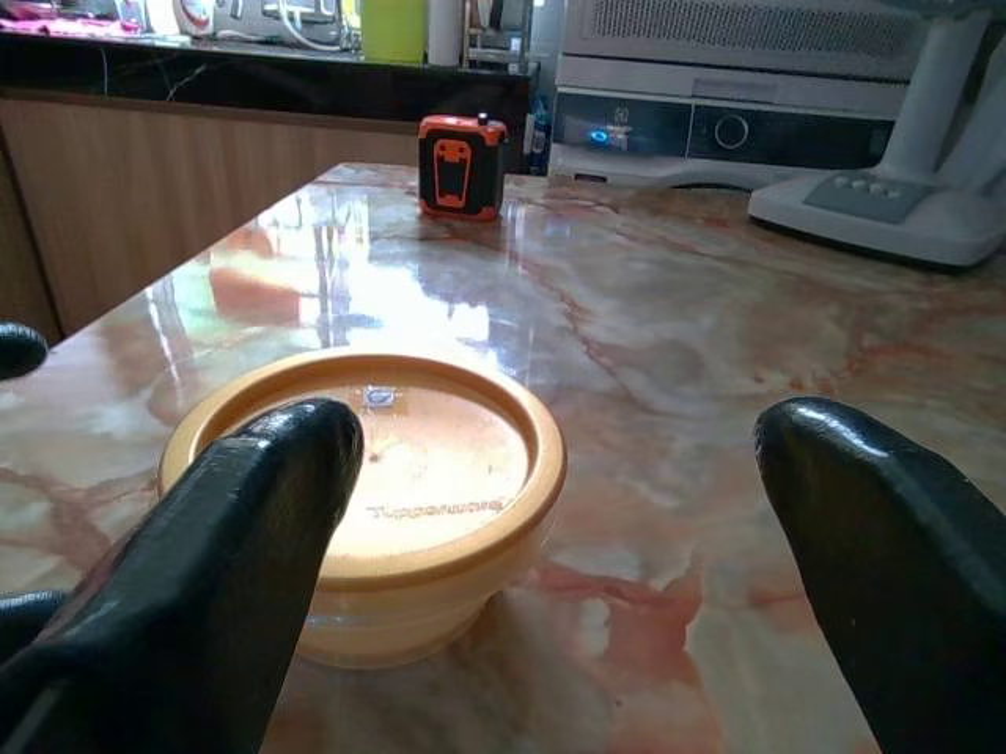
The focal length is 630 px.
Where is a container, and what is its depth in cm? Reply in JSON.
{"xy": [393, 24], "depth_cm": 113.3}
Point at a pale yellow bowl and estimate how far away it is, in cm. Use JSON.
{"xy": [462, 475], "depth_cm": 20.2}
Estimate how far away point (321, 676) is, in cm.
19.3
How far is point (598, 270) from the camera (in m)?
0.538
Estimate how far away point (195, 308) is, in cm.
42.2
